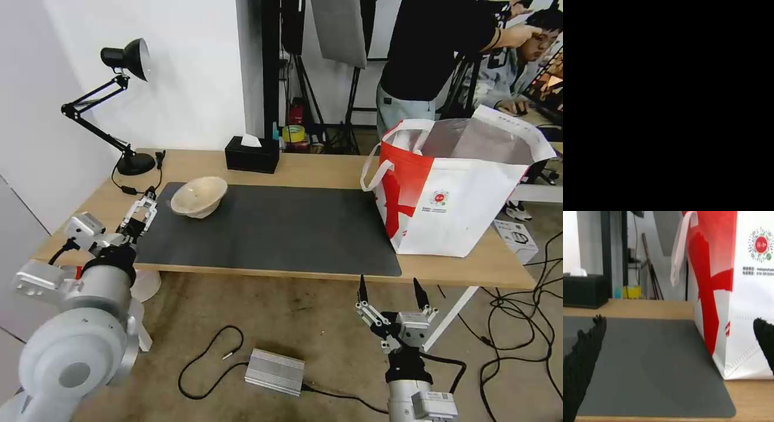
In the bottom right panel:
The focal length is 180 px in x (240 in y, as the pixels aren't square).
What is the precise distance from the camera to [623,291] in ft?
3.648

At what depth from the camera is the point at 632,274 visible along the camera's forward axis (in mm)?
1974

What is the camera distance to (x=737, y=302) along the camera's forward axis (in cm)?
33.0

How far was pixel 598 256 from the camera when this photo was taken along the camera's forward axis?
3.451 ft

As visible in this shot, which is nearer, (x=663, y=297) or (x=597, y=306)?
(x=597, y=306)

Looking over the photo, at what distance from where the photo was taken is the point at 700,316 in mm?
416

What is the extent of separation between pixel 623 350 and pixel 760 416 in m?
0.311

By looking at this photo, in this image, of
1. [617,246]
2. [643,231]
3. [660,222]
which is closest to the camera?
[617,246]

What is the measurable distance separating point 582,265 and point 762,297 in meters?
0.844

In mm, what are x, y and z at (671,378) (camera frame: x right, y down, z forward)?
(7, 95, 359)

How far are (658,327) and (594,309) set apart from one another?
0.983ft

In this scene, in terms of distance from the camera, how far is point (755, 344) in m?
0.340

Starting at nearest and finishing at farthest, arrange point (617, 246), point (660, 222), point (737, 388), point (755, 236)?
point (755, 236)
point (737, 388)
point (617, 246)
point (660, 222)

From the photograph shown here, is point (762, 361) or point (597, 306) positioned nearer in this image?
point (762, 361)

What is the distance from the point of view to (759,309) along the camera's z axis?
330 millimetres

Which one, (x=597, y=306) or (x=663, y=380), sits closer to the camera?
(x=663, y=380)

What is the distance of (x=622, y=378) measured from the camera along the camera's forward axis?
35.2cm

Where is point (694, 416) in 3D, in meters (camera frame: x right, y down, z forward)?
(0.042, 0.122, 0.286)

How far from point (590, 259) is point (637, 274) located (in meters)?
1.057

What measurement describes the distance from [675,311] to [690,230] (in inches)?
14.19

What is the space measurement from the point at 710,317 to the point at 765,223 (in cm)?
15.8

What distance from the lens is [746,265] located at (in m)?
0.321

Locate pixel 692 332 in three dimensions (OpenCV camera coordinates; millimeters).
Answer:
(75, 37, 555)
